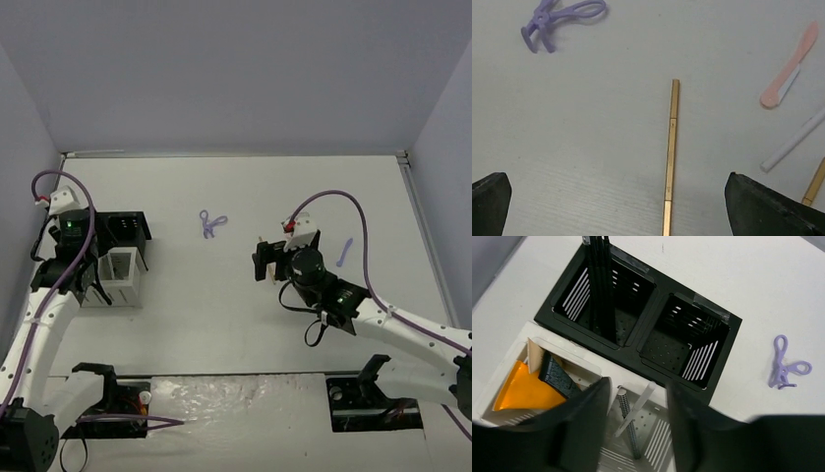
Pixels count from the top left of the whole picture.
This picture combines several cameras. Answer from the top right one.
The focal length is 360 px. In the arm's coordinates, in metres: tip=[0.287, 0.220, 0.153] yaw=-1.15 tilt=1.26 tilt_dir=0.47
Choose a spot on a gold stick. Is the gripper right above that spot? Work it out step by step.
Gold stick: pixel (669, 163)
Spot straight below the gripper: (644, 231)
Gap right in the image ≈ 0.022 m
Gap up in the image ≈ 0.055 m
Image right, in the arm's axes = (cos(yaw), sin(yaw)) = (cos(-1.15), sin(-1.15)) = (0.408, -0.913)
Image up, in the arm's axes = (-sin(yaw), cos(yaw)) = (0.913, 0.408)
Move = gap right × image right + gap up × image up = 0.022 × (0.408, -0.913) + 0.055 × (0.913, 0.408) = (0.059, 0.002) m
New position = tip + move = (0.287, 0.220) + (0.059, 0.002) = (0.346, 0.222) m
Length of the move = √(0.059² + 0.002²) = 0.059 m
Lined up (within 0.02 m)? 0.059 ≥ 0.02, so no
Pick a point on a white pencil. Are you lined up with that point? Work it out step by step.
White pencil: pixel (811, 123)
Spot straight below the gripper: (644, 231)
Gap right in the image ≈ 0.142 m
Gap up in the image ≈ 0.084 m
Image right, in the arm's axes = (cos(yaw), sin(yaw)) = (cos(-1.15), sin(-1.15)) = (0.408, -0.913)
Image up, in the arm's axes = (-sin(yaw), cos(yaw)) = (0.913, 0.408)
Move = gap right × image right + gap up × image up = 0.142 × (0.408, -0.913) + 0.084 × (0.913, 0.408) = (0.135, -0.095) m
New position = tip + move = (0.287, 0.220) + (0.135, -0.095) = (0.422, 0.125) m
Length of the move = √(0.135² + (-0.095)²) = 0.165 m
Lined up (within 0.02 m)? 0.165 ≥ 0.02, so no
